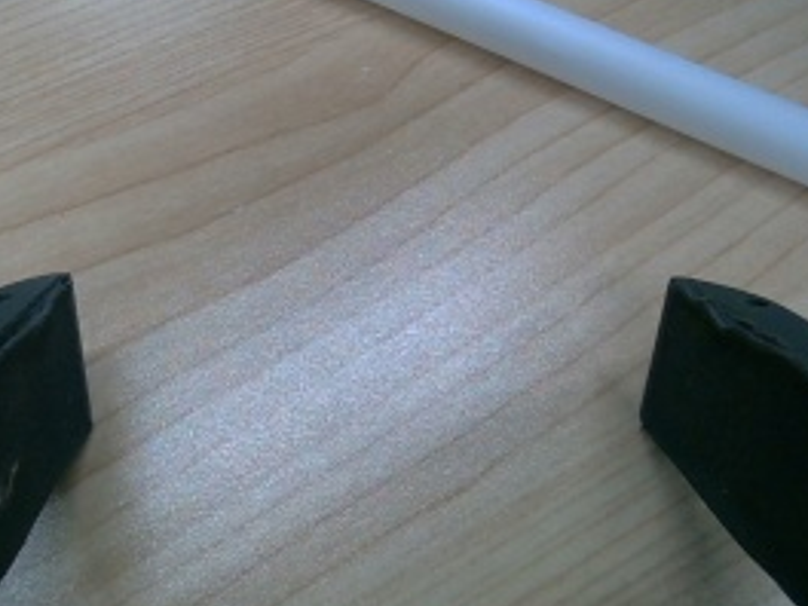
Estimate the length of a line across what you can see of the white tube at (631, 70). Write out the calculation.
True size ~ 1.2 cm
Edge pixels: (619, 101), (642, 45)
Size in pixels = sqrt((642 - 619)**2 + (101 - 45)**2) = 61 px
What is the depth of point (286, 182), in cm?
11.8
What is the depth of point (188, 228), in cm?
11.4
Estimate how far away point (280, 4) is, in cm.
13.6
